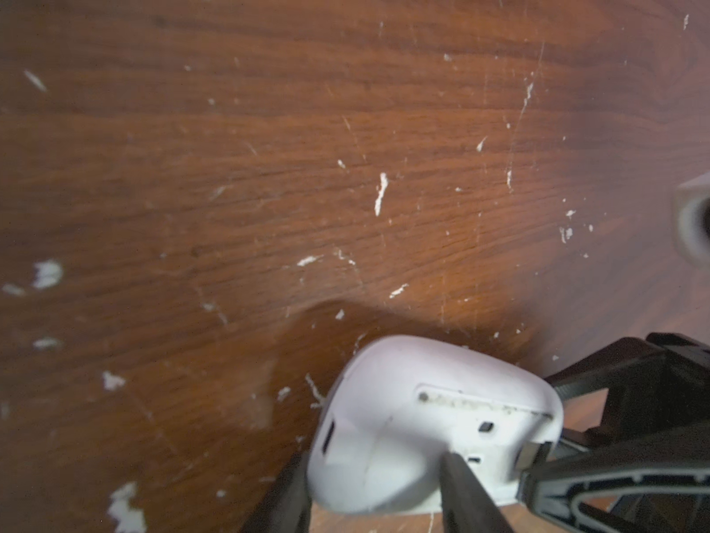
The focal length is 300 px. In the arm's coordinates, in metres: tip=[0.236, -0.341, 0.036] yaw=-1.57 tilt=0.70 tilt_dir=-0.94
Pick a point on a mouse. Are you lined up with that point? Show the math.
Mouse: at (408, 415)
Going straight down, the gripper lands at: (372, 451)
Offset right in the picture ≈ 0.005 m
Offset up in the picture ≈ 0.014 m
Picture right, in the arm's axes = (cos(yaw), sin(yaw)) = (cos(-1.57), sin(-1.57)) = (0.001, -1.000)
Picture up, in the arm's axes = (-sin(yaw), cos(yaw)) = (1.000, 0.001)
Move = offset right * picture right + offset up * picture up = 0.005 * (0.001, -1.000) + 0.014 * (1.000, 0.001) = (0.014, -0.005) m
Goal = tip + move = (0.236, -0.341) + (0.014, -0.005) = (0.250, -0.346) m
Distance to move = sqrt(0.014^2 + (-0.005)^2) = 0.015 m
Lined up (within 0.02 m)? 0.015 < 0.02, so yes
